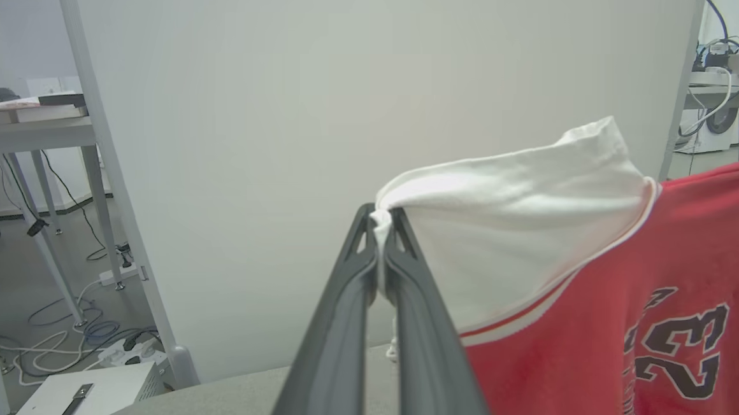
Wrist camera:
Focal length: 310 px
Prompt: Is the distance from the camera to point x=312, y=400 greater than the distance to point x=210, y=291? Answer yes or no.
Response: No.

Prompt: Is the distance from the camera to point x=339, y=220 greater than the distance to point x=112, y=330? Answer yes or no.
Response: No.

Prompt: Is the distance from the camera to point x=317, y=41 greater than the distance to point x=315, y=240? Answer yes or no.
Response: No.

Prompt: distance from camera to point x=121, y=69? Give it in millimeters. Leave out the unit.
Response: 495

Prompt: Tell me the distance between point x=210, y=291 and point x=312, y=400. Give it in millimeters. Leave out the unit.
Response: 725

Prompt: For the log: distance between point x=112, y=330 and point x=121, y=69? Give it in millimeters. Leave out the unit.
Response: 1097

